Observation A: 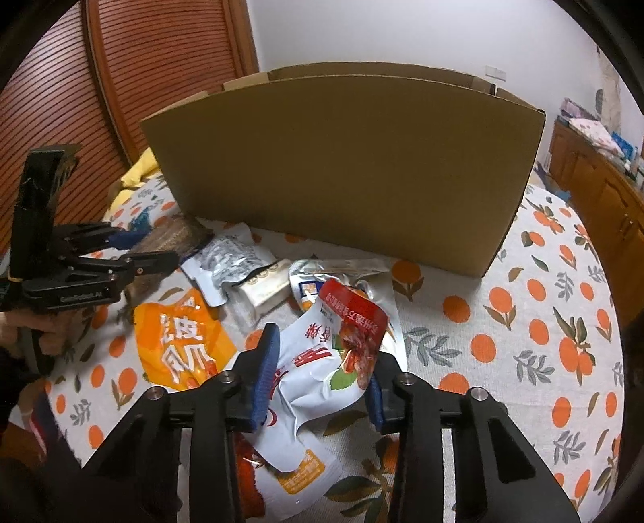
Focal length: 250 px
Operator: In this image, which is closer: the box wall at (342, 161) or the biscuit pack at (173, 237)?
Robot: the box wall
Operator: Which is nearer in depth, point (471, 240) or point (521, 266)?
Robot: Point (471, 240) sits closer.
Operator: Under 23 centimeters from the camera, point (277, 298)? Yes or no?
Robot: Yes
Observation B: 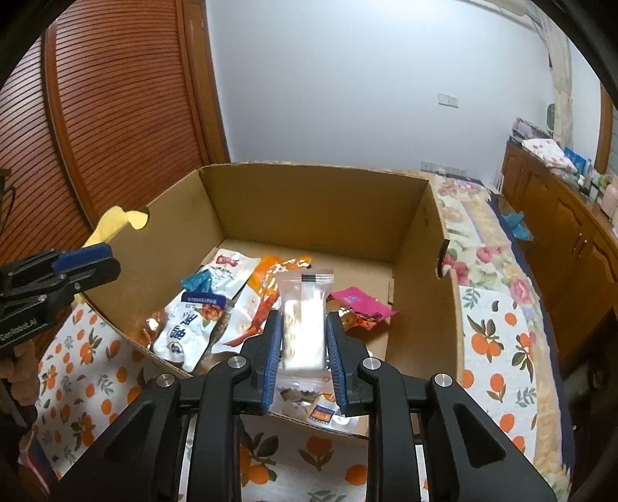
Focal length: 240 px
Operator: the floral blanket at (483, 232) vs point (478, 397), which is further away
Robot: The floral blanket at (483, 232) is deeper.
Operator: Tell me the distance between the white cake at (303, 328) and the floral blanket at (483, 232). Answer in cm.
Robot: I get 97.6 centimeters.
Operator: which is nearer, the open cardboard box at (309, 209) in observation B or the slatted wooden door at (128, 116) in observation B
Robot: the open cardboard box
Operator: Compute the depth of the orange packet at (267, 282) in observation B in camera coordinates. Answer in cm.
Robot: It's about 26.5 centimeters away.
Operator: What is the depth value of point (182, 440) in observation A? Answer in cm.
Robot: It's about 10.2 centimeters away.
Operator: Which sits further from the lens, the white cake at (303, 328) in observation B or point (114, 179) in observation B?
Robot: I think point (114, 179) in observation B.
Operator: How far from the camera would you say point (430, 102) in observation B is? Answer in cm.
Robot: It's roughly 133.7 centimeters from the lens.
